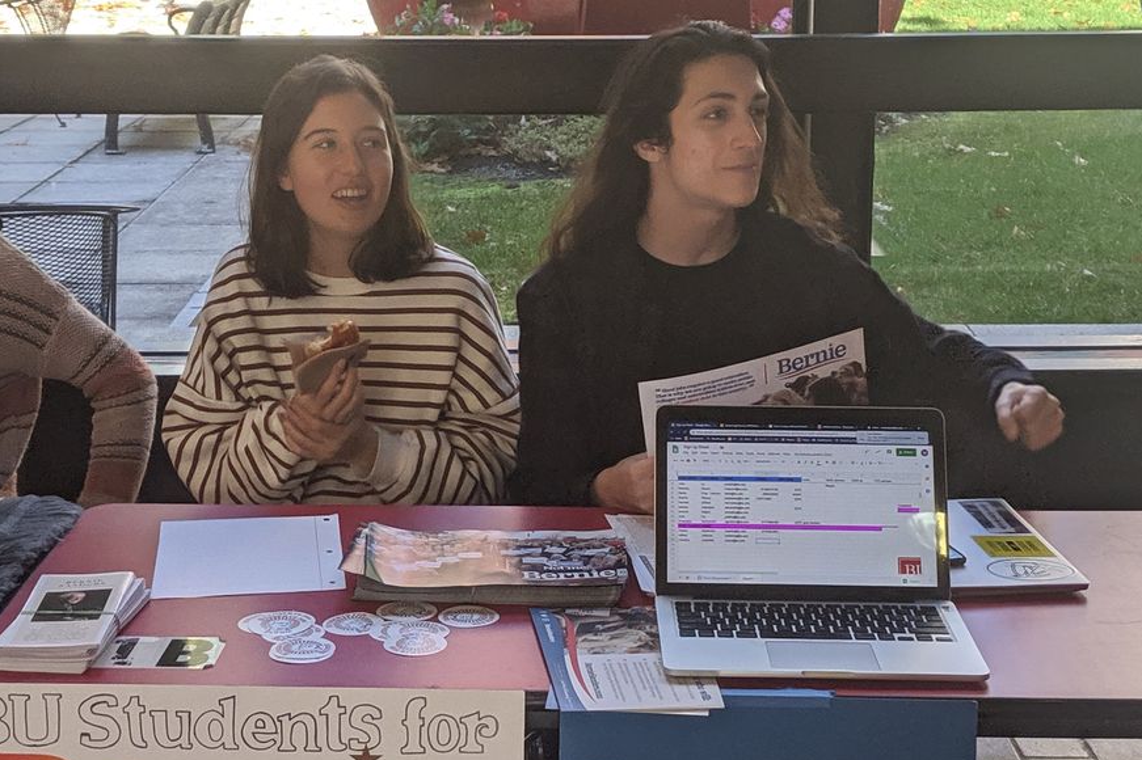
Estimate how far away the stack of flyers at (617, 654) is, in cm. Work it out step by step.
Edge pixels: (547, 702), (724, 702)
True size ≈ 22.1 cm
Size in pixels = 724 − 547 = 177 px
Focal length ≈ 1570 px
Depth = focal length × true size / size in pixels = 1570 × 22.1 / 177 = 196.0 cm
